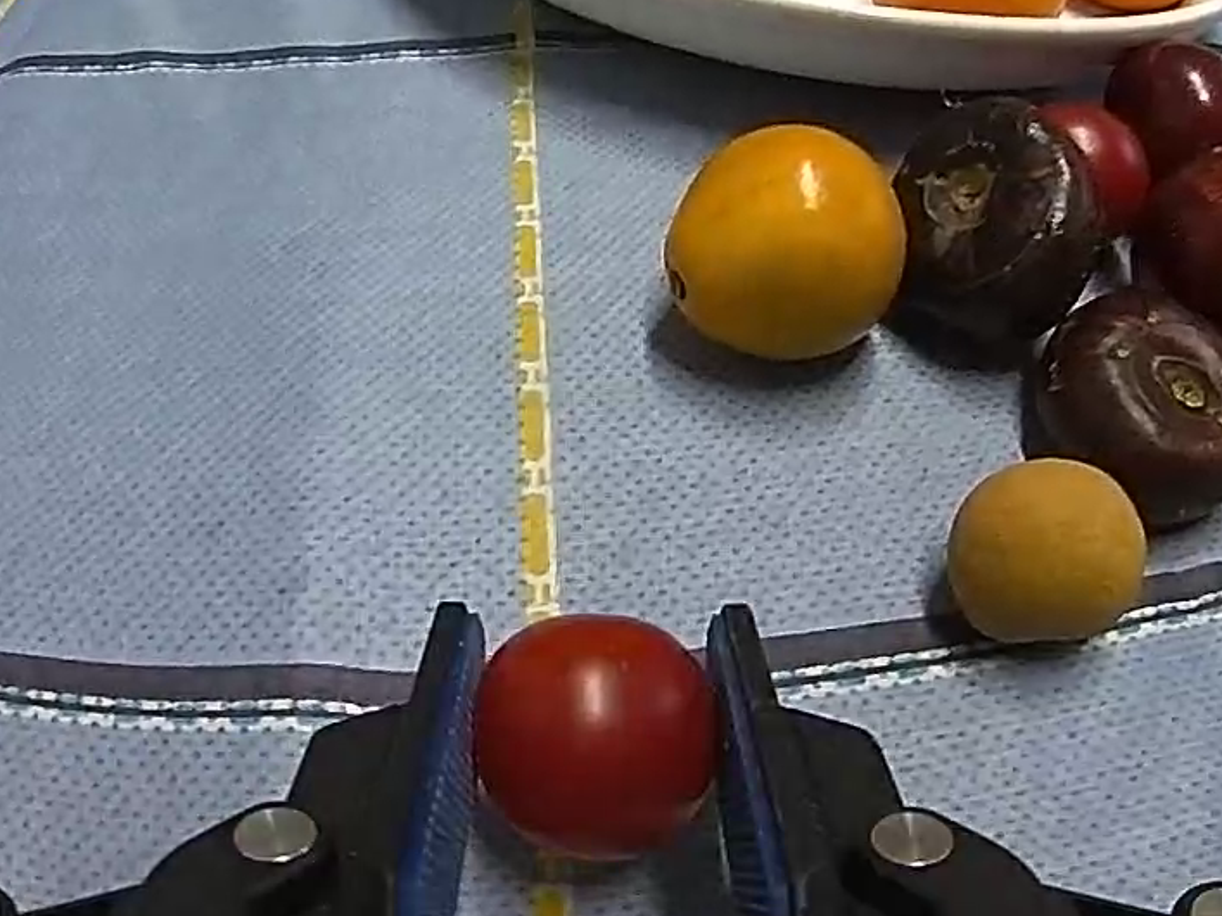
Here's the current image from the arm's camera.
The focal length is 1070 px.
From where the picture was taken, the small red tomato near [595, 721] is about 11cm away.
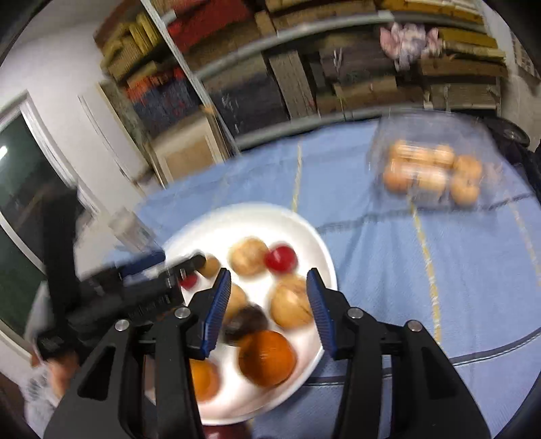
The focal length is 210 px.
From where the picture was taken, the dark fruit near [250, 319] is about 15cm away.
